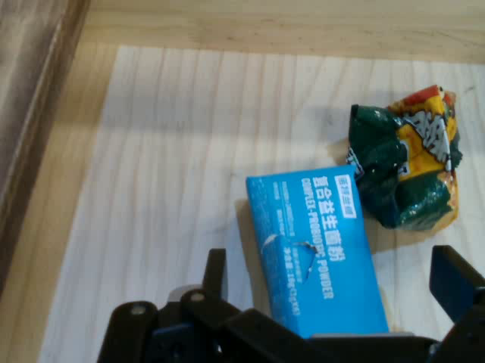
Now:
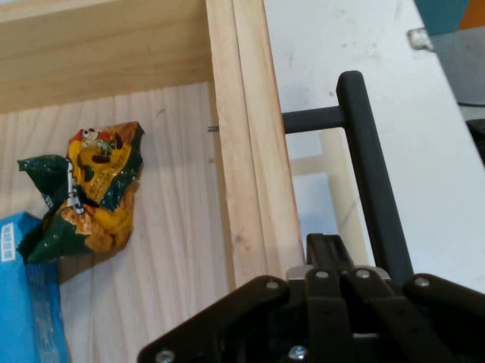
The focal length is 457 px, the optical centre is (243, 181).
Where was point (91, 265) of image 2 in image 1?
[393, 246]
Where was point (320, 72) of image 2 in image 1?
out of view
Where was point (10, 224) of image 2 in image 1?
[346, 176]
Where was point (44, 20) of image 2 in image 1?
out of view
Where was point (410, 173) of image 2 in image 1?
out of view
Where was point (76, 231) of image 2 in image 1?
[449, 202]
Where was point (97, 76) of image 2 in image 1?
[420, 32]
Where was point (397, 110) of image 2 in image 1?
out of view
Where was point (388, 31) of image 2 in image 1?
out of view
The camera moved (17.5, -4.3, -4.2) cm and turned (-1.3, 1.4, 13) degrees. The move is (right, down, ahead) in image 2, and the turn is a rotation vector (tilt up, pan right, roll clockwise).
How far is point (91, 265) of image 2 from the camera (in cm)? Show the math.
Same point in image 1: (393, 246)
Lens distortion: small
Corrected for the turn = (393, 246) rotated by (1.3, -1.4, -13) degrees = (390, 201)
Shift in x = 390 − 91 = 299 px
Pixels from centre = 390 − 243 = 147 px
Depth = (focal length × move right − pixels from centre × move ahead) / shift = (457 × 17.5 − 147 × (-4.2)) / 299 = (7997.5 − (-617.4)) / 299 = 8614.9 / 299 = 28.8 cm
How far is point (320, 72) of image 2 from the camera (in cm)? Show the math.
Same point in image 1: out of view, so can't triangulate
Depth ≈ 34.5 cm
